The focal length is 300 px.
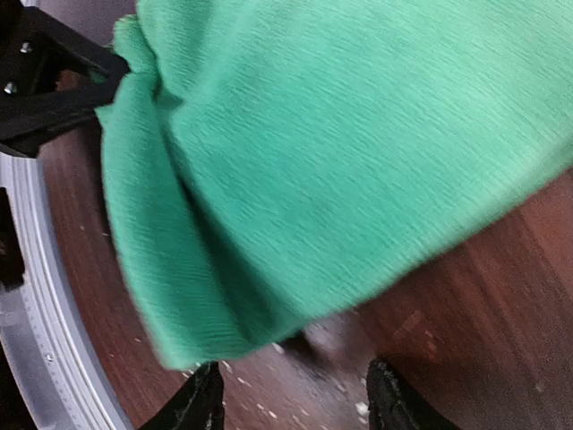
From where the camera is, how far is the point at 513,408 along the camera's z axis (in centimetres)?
7.2

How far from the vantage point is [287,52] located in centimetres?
8.5

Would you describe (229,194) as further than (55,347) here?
No

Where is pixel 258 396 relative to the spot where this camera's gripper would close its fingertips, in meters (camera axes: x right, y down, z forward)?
(-0.016, 0.026, 0.024)

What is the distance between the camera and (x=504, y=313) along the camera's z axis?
7.6 centimetres

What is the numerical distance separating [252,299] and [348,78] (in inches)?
2.99

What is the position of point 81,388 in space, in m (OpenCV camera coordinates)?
(-0.194, 0.163, 0.203)

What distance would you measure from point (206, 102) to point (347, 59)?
2.02 inches

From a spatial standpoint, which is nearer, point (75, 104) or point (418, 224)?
point (418, 224)

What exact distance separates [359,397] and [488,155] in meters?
0.093

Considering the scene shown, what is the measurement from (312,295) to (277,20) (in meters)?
0.087

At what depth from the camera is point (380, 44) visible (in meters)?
0.073

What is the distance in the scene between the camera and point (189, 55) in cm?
10.3

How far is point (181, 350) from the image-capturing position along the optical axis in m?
0.080

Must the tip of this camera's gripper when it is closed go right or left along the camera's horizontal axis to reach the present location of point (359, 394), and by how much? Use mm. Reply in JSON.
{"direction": "right", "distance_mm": 24}

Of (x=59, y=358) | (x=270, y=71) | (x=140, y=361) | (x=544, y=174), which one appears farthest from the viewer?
(x=59, y=358)

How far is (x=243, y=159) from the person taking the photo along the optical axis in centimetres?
9.5

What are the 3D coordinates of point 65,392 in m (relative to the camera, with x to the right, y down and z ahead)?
(-0.239, 0.191, 0.221)

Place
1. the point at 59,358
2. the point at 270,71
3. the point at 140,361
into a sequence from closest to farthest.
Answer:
the point at 270,71 < the point at 140,361 < the point at 59,358

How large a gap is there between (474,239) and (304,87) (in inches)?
2.69

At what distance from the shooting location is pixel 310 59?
0.082 metres

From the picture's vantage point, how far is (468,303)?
0.081 metres

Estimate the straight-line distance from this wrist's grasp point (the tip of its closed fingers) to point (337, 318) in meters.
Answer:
0.024

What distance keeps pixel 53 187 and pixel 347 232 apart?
0.800 ft

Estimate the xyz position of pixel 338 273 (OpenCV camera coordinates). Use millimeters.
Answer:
(14, 17, 84)

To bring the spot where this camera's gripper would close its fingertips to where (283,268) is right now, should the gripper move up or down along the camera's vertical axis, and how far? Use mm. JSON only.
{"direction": "up", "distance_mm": 38}

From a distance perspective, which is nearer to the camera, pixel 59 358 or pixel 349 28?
pixel 349 28
